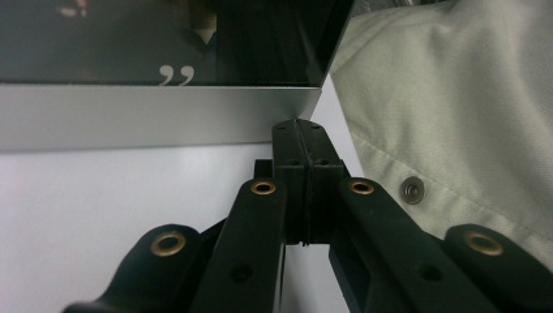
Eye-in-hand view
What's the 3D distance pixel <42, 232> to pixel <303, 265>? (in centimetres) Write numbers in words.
nine centimetres
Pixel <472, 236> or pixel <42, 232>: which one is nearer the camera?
pixel <472, 236>
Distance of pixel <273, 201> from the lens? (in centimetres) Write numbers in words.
seven centimetres
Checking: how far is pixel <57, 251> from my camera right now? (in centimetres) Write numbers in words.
nine centimetres
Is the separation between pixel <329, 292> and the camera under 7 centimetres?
no
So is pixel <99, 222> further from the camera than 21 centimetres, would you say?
no
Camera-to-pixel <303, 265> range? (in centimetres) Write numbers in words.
ten centimetres
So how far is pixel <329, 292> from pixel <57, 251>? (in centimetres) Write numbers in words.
nine centimetres
